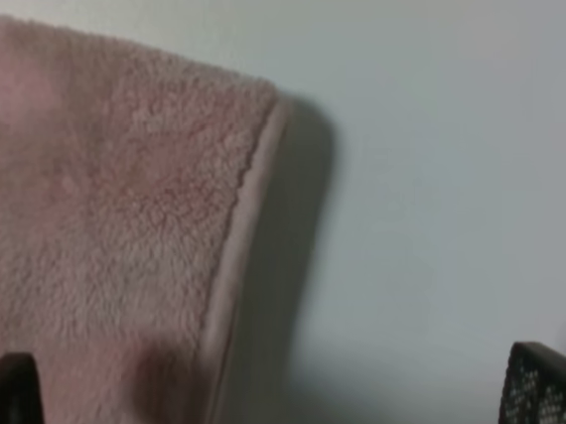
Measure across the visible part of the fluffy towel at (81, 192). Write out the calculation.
Physical span ≈ 8.9 cm
Opposite edges: (42, 386), (112, 38)
Apparent span = sqrt((112 - 42)^2 + (386 - 38)^2) = 355 px
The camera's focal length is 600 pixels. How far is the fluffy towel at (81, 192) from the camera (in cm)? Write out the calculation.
Distance = focal length * physical span / apparent span = 600 * 8.9 / 355 = 15.0 cm
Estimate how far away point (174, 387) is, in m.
0.144
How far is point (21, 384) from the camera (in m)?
0.109
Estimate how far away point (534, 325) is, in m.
0.158
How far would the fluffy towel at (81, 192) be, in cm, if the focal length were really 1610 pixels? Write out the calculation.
Distance = focal length * physical span / apparent span = 1610 * 8.9 / 355 = 40.4 cm
